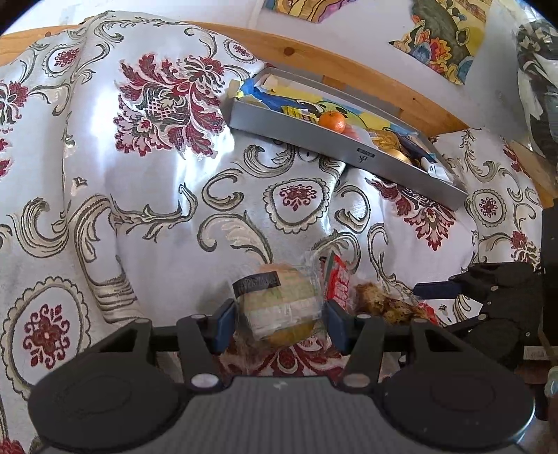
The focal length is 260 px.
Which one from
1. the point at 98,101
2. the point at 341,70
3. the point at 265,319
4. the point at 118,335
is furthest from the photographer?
the point at 341,70

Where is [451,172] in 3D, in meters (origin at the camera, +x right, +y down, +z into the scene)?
(0.284, -0.116, 0.353)

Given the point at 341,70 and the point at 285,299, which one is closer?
the point at 285,299

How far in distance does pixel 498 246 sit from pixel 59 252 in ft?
1.652

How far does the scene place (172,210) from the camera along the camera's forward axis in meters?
0.202

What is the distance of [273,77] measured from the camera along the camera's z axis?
0.425 metres

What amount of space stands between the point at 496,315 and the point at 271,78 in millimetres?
495

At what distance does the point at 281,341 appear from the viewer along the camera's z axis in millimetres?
129

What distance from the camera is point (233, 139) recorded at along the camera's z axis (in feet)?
0.966

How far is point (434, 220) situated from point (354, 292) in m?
0.155

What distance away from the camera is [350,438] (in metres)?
0.040

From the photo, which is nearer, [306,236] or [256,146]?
[306,236]

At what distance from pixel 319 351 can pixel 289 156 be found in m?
0.225

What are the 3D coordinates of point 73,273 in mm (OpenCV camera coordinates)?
(-140, 21, 131)

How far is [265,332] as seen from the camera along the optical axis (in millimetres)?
126

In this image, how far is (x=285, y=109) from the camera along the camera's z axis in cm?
33.8

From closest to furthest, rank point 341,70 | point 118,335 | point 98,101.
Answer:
point 118,335, point 98,101, point 341,70

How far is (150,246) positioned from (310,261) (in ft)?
0.428

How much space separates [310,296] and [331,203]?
5.47 inches

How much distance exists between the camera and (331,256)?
0.734 ft

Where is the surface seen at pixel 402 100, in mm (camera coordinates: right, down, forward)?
(260, -303, 450)

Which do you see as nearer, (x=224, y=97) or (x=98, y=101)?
(x=98, y=101)

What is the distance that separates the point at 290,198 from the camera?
0.242m
